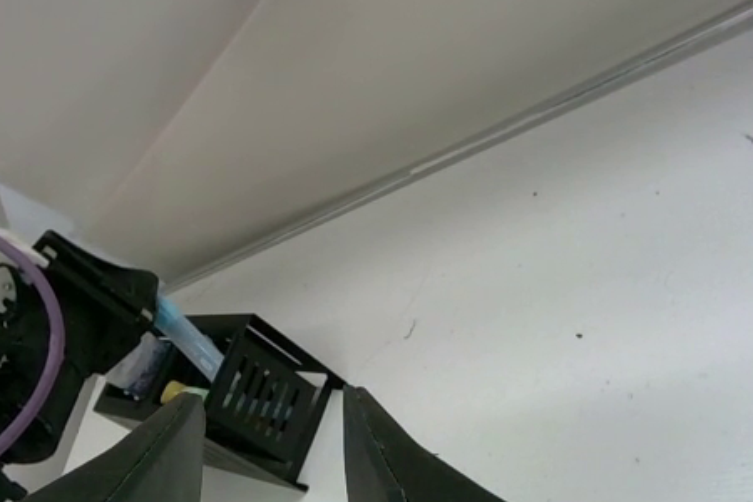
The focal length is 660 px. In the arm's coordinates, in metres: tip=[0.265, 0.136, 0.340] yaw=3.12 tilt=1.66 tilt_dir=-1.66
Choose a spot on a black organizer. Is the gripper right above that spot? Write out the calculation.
Black organizer: at (268, 397)
Spot straight below the gripper: below the image
Error right in the image ≈ -0.224 m
Error up in the image ≈ 0.265 m
Image right, in the arm's axes = (cos(yaw), sin(yaw)) = (cos(3.12), sin(3.12)) = (-1.000, 0.022)
Image up, in the arm's axes = (-sin(yaw), cos(yaw)) = (-0.022, -1.000)
Move = error right × image right + error up × image up = -0.224 × (-1.000, 0.022) + 0.265 × (-0.022, -1.000) = (0.218, -0.270) m
Goal = tip + move = (0.265, 0.136) + (0.218, -0.270) = (0.483, -0.134) m
Length of the move = √(0.218² + (-0.270)²) = 0.347 m
Lined up (within 0.02 m)? 0.347 ≥ 0.02, so no
